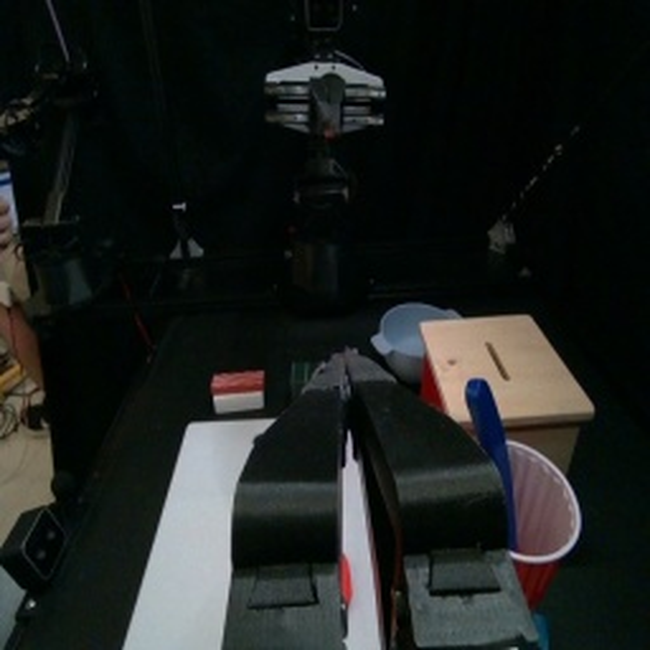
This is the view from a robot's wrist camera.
> Need depth of the small block at pixel column 237, row 389 from the camera.
[a] 0.53 metres
[b] 0.18 metres
[c] 0.31 metres
[a] 0.53 metres
> Need depth of the spot at pixel column 118, row 280 from the camera.
[a] 0.48 metres
[b] 0.80 metres
[b] 0.80 metres
> Need depth of the spot at pixel column 156, row 123 from the camera.
[a] 0.77 metres
[b] 0.45 metres
[a] 0.77 metres
> Need depth of the spot at pixel column 85, row 412 from the camera.
[a] 1.83 metres
[b] 3.27 metres
[c] 1.03 metres
[d] 0.58 metres
[c] 1.03 metres
> Need depth of the spot at pixel column 384, row 247 from the camera.
[a] 0.42 metres
[b] 0.85 metres
[c] 0.10 metres
[d] 0.21 metres
[b] 0.85 metres
> Need depth of the spot at pixel column 201, row 283 from the camera.
[a] 0.80 metres
[b] 1.34 metres
[a] 0.80 metres
